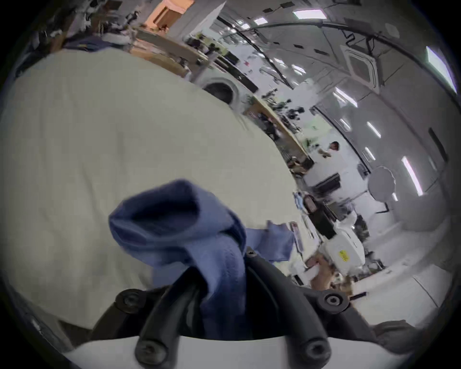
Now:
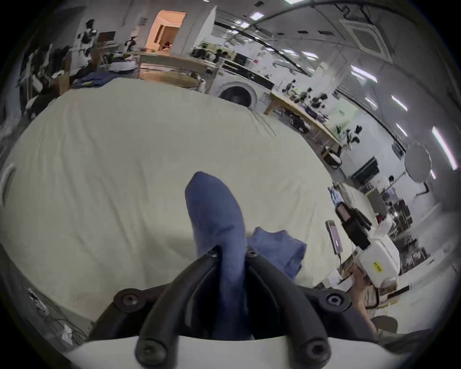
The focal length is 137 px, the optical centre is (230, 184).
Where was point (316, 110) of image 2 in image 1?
[291, 121]
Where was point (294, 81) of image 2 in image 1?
[275, 89]
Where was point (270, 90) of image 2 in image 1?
[253, 93]
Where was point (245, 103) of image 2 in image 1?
[227, 100]
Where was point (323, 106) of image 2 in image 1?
[298, 118]
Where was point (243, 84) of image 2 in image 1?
[229, 82]
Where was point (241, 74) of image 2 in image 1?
[230, 72]
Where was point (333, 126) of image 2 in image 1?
[303, 138]
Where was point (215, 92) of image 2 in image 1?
[201, 84]
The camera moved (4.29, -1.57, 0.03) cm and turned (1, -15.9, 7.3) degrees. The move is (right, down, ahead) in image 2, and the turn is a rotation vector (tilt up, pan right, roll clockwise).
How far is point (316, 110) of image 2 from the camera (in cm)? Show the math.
Same point in image 1: (291, 121)
Lens distortion: too large to triangulate
Estimated depth ≈ 333.1 cm
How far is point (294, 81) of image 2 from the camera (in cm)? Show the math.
Same point in image 1: (275, 89)
Lens distortion: too large to triangulate
Estimated depth ≈ 471.0 cm
